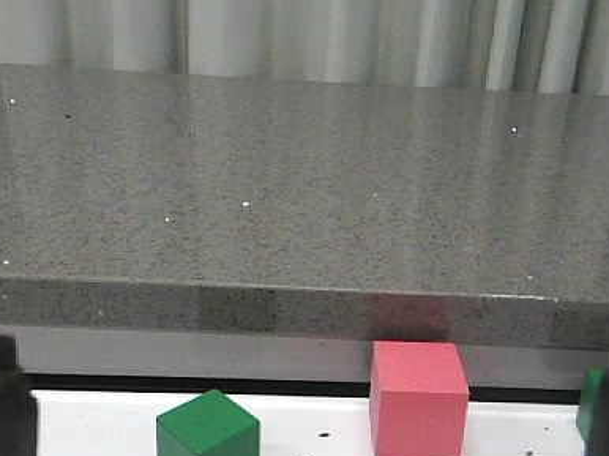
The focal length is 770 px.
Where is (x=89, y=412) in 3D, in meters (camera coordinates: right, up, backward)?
(-0.156, -0.134, -0.569)

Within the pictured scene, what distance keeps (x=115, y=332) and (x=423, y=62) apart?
68.1 cm

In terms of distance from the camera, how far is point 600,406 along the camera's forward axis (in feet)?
0.310

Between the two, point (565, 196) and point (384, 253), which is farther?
point (565, 196)

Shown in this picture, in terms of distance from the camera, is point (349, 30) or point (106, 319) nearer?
point (106, 319)

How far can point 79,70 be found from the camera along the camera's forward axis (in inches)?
43.65

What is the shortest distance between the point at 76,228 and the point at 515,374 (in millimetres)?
367

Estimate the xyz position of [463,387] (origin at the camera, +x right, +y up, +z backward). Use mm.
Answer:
(105, -106, -511)

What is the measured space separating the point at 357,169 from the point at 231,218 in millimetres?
176

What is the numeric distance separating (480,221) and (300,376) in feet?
0.705

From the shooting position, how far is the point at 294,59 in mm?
1123

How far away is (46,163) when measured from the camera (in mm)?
768

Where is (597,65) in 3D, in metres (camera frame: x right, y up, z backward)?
(0.424, 0.235, -1.113)

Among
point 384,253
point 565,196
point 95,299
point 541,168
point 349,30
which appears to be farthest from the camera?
point 349,30

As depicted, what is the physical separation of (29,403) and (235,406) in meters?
0.419

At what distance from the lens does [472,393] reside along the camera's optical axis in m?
0.596

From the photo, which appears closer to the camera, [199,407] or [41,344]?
[199,407]

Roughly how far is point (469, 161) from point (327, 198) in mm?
195

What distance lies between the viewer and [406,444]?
0.524 m

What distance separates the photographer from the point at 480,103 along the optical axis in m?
1.045

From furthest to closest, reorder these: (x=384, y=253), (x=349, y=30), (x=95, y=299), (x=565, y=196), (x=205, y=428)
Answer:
(x=349, y=30) > (x=565, y=196) > (x=384, y=253) > (x=95, y=299) > (x=205, y=428)

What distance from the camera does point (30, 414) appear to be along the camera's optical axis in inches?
3.75

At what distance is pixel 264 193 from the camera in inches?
28.28
